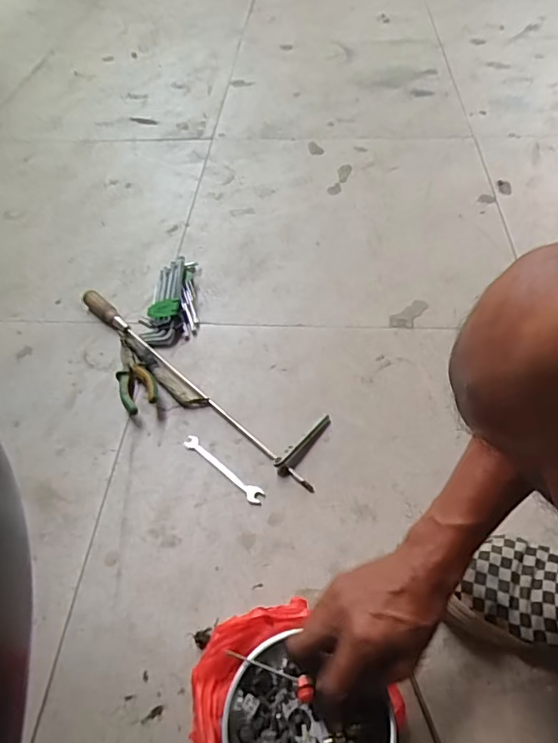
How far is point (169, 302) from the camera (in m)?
0.817
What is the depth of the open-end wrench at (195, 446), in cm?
65.6
